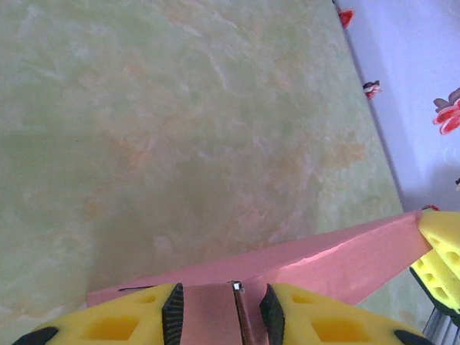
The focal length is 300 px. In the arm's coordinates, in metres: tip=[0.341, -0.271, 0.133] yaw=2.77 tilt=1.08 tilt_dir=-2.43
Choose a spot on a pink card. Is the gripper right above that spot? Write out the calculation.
Pink card: at (343, 258)
Where the gripper would land: (223, 279)
Error right in the image: about 0.065 m
Error up in the image: about 0.012 m
Image right, in the arm's axes = (cos(yaw), sin(yaw)) = (cos(2.77), sin(2.77)) = (-0.932, 0.363)
Image up, in the arm's axes = (-sin(yaw), cos(yaw)) = (-0.363, -0.932)
Move = error right * image right + error up * image up = 0.065 * (-0.932, 0.363) + 0.012 * (-0.363, -0.932) = (-0.065, 0.012) m
New position = tip + move = (0.341, -0.271) + (-0.065, 0.012) = (0.276, -0.259) m
Distance to move = sqrt((-0.065)^2 + 0.012^2) = 0.066 m
Lined up (within 0.02 m)? 0.066 >= 0.02, so no
